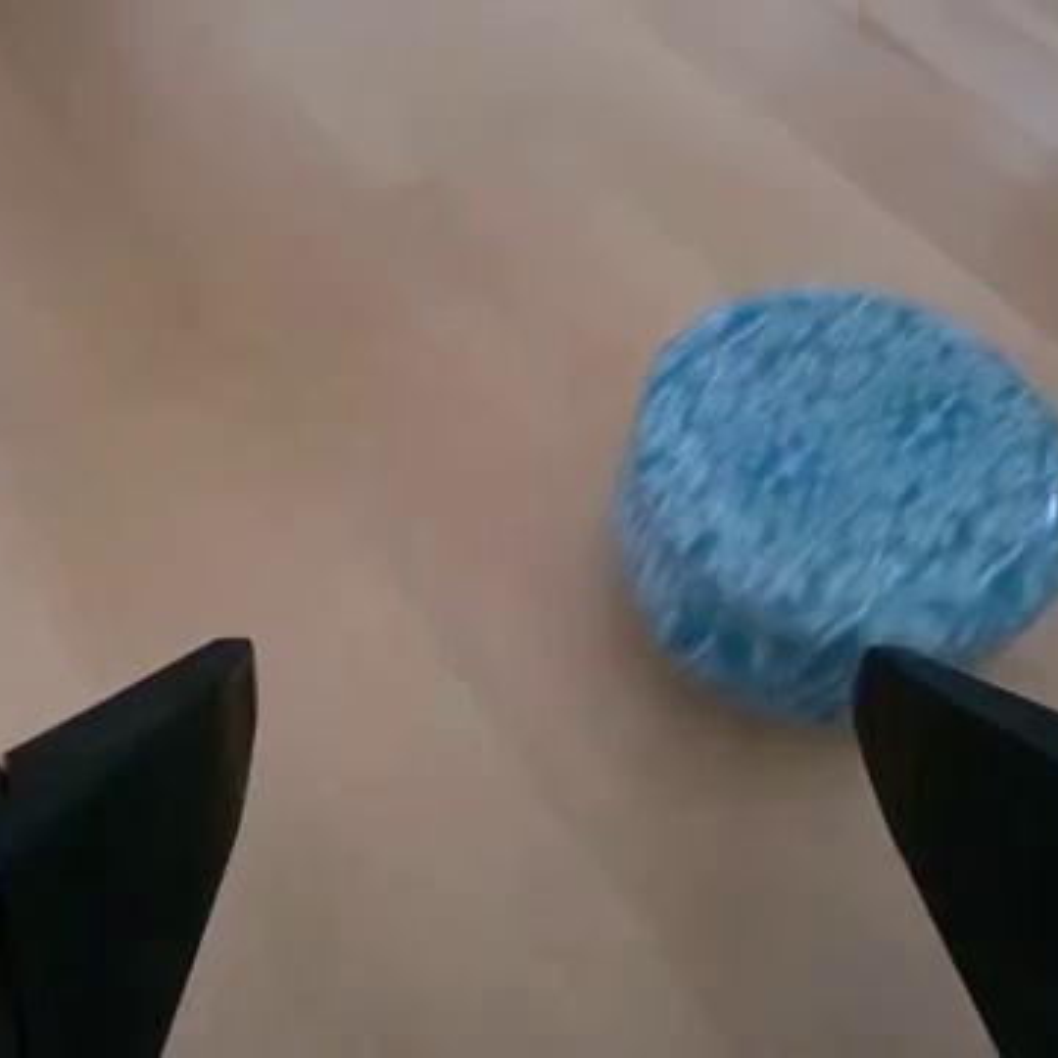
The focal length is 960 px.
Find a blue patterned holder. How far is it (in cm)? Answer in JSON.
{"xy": [850, 501], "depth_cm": 12.4}
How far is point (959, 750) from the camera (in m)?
0.088
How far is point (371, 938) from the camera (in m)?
0.130
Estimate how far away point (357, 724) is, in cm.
14.6
